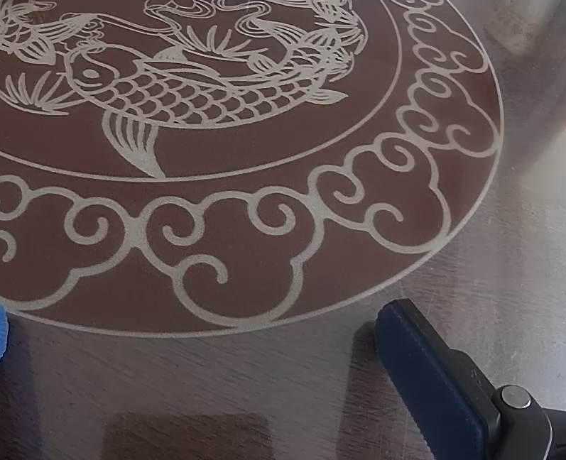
Relative to the camera, is point (344, 134) nearer than point (363, 386)? True or false? Answer: False
I want to know how far point (63, 398) is from the camera. Use millimeters. Answer: 99 mm
From the camera's point of view, is point (495, 384) more than 60 mm away? True or false? Answer: True
What's the depth of point (1, 290) in this frame, in millimeters? Answer: 108 mm
